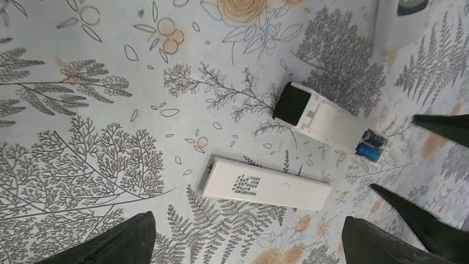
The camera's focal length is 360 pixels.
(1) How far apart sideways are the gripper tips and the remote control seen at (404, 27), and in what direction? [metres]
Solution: 0.123 m right
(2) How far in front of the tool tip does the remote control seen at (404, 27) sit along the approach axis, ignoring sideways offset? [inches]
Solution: approximately 7.6 in
